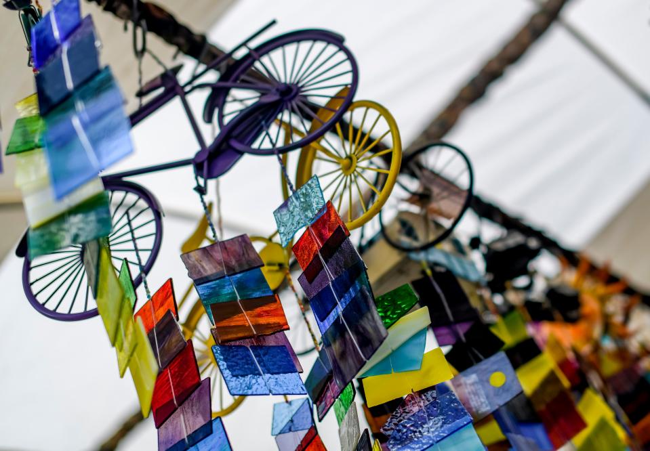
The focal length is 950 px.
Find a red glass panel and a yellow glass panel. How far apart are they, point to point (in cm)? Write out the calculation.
Red glass panel: pixel (175, 384), depth: about 52.3 cm
Yellow glass panel: pixel (143, 368), depth: about 49.2 cm
Difference in the image plane: about 1.8 cm
Depth difference = 52.3 - 49.2 = 3.1 cm
Distance = sqrt(difference in the image plane^2 + depth difference^2) = sqrt(1.8^2 + 3.1^2) = 3.6 cm
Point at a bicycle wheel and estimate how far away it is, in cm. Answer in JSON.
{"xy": [287, 89], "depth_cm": 63.6}
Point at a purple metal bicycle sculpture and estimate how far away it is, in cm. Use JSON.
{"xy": [244, 129], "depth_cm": 63.7}
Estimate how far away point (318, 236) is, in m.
0.53
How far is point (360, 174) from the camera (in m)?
0.62
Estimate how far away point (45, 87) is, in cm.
50.7
